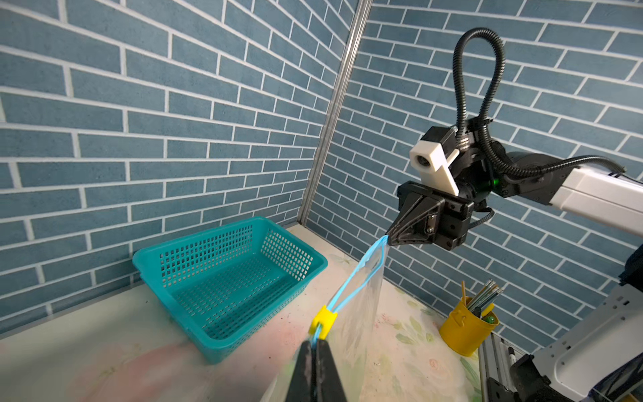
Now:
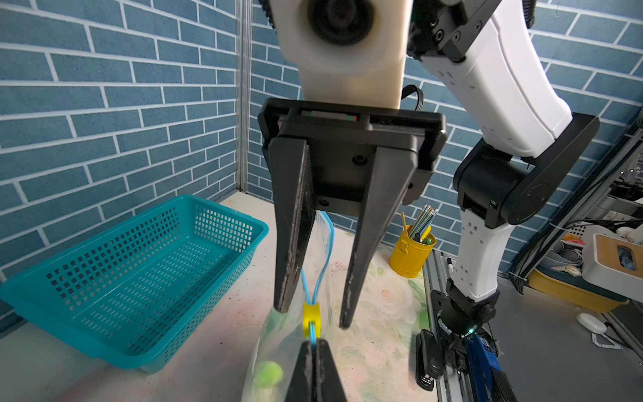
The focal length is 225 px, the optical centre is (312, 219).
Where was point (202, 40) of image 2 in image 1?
[305, 102]
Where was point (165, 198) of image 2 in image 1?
[244, 216]
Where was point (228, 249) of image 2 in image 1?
[285, 273]
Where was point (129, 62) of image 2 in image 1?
[255, 112]
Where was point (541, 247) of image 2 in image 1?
[640, 369]
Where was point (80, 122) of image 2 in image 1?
[213, 148]
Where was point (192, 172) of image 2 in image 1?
[269, 199]
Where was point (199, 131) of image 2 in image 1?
[284, 168]
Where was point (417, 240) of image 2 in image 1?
[477, 315]
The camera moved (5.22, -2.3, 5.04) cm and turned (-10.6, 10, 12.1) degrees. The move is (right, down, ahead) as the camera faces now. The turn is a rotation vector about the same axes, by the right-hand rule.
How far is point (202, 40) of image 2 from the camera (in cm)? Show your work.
Match in image 1: (305, 102)
Lens distortion: small, but non-square pixels can throw off triangulation
Depth ≈ 57.7 cm
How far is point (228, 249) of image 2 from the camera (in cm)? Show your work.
Match in image 1: (285, 273)
Lens distortion: small
Without the rotation = (285, 273) rotated by (10.6, -10, -12.1) degrees = (253, 240)
Disparity in x = 253 - 228 = 25 px
Pixels from centre = 253 - 312 = -59 px
Depth = (focal length · move right - pixels from centre · move ahead) / disparity = (225 · 5.22 - (-59) · 5.04) / 25 = (1174.5 - (-297.36)) / 25 = 1471.86 / 25 = 58.9 cm
